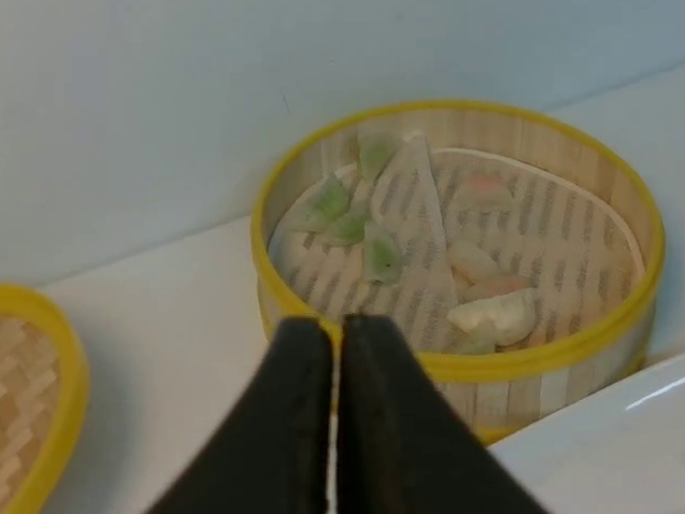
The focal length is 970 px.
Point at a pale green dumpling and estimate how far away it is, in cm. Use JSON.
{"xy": [382, 258], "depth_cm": 62.9}
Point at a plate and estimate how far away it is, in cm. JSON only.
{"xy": [597, 459], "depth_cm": 54.5}
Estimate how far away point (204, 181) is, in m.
0.70
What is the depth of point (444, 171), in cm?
70.9
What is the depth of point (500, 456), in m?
0.53
